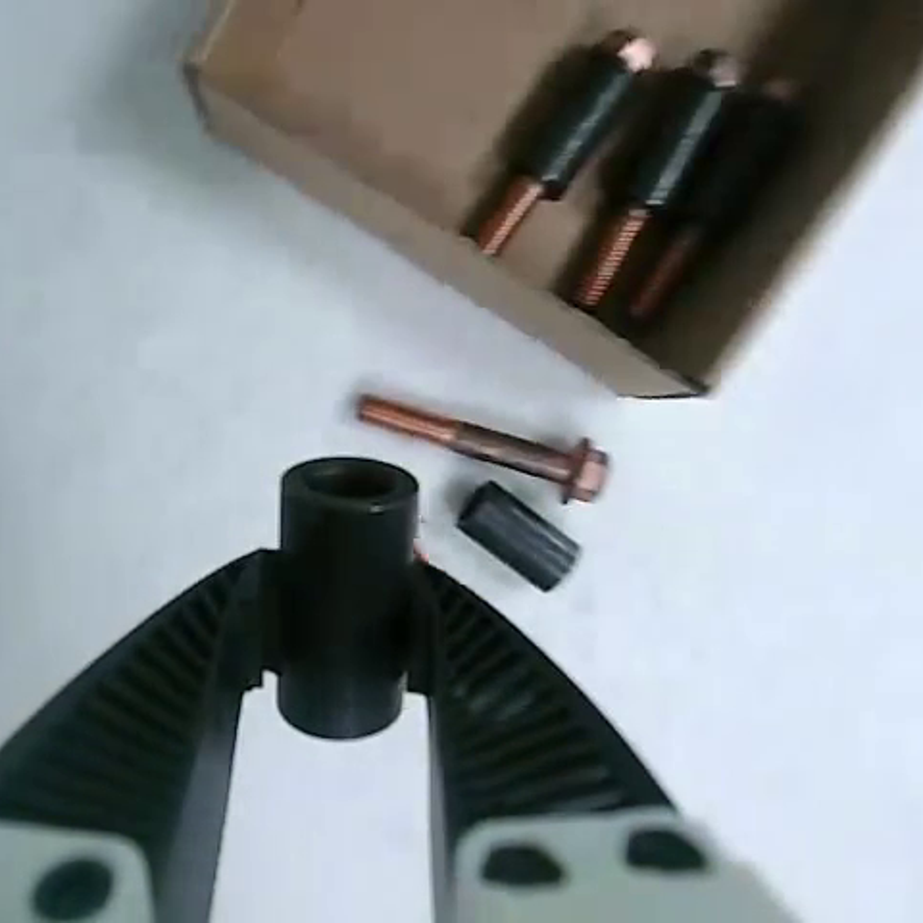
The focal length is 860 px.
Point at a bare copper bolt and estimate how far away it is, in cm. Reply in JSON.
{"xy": [477, 439], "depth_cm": 25.1}
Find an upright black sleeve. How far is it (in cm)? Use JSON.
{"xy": [347, 645], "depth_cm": 11.9}
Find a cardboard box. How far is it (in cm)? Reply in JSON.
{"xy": [372, 79], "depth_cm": 25.0}
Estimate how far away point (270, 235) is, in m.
0.25
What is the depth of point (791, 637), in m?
0.27
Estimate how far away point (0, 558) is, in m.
0.26
